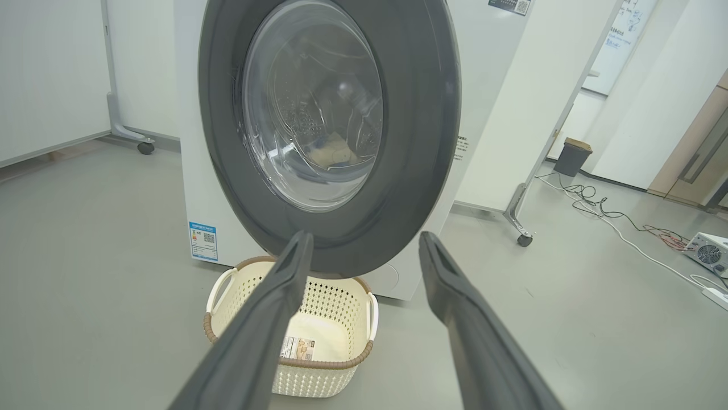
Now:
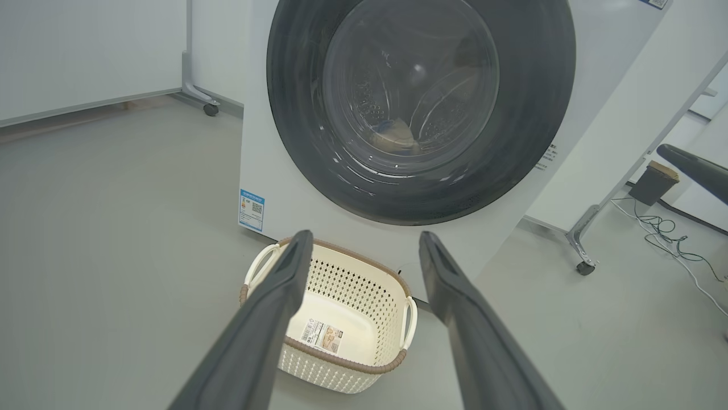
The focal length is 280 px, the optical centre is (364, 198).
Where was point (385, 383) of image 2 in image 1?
[361, 378]
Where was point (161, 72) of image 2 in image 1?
[84, 117]
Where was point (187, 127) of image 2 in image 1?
[122, 169]
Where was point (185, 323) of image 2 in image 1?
[151, 366]
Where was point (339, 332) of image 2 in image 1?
[311, 342]
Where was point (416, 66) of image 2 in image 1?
[342, 84]
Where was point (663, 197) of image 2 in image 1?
[582, 167]
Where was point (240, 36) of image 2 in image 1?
[167, 71]
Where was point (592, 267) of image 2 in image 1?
[530, 238]
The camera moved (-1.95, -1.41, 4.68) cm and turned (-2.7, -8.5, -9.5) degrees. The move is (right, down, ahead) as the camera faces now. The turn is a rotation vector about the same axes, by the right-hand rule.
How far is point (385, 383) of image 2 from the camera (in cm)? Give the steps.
Match in image 1: (361, 378)
Lens distortion: small
Corrected for the turn = (361, 378) rotated by (2.7, 8.5, 9.5) degrees = (374, 361)
Shift in y = 361 - 383 = -22 px
Pixels from centre = 361 - 198 = 163 px
Depth = (focal length · move down - pixels from centre · move ahead) / shift = (280 · (-1.41) - 163 · 4.68) / (-22) = (-394.8 - 762.84) / (-22) = -1157.64 / (-22) = 52.6 cm
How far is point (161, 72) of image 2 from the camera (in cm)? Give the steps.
Match in image 1: (84, 117)
Lens distortion: too large to triangulate
Depth ≈ 116.2 cm
